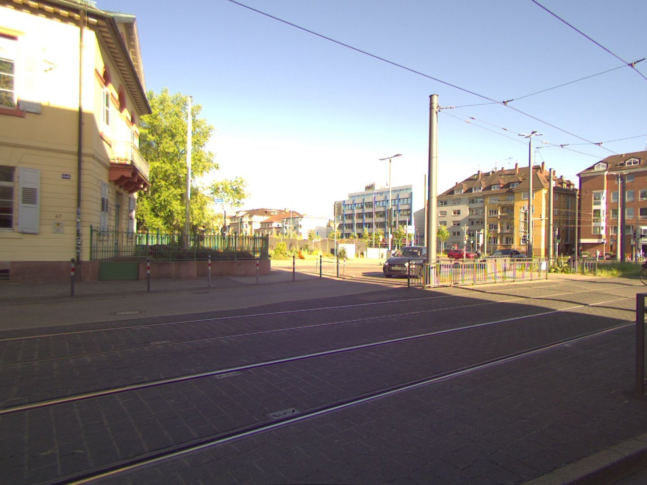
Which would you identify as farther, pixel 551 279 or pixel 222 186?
pixel 222 186

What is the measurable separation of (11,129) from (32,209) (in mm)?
2472

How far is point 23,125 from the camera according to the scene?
502 inches

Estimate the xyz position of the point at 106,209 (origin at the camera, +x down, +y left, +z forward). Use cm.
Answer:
(-134, 905, 1639)

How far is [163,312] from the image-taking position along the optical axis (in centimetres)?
767

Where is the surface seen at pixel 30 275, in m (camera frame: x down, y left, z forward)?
(1.03, 9.62, 12.88)

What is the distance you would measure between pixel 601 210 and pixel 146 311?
9383cm

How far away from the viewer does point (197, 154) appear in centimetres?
5101

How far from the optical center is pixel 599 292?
12.1 m

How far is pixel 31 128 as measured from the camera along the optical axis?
42.2 ft

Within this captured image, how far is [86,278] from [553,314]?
552 inches

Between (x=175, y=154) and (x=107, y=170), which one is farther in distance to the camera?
(x=175, y=154)

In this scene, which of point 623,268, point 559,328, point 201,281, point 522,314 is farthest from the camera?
point 623,268

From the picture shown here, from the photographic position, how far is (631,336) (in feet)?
20.8

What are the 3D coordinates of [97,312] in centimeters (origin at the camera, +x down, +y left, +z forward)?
(137, 461, 800)

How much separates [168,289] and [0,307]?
4.10 m

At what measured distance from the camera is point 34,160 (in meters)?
12.9

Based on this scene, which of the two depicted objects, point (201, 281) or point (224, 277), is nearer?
point (201, 281)

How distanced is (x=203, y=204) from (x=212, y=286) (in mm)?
47654

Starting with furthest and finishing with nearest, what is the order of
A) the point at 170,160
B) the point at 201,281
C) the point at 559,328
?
the point at 170,160
the point at 201,281
the point at 559,328

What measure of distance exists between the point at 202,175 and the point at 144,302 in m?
44.6

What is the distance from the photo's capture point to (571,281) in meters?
16.2

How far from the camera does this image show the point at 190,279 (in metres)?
14.4
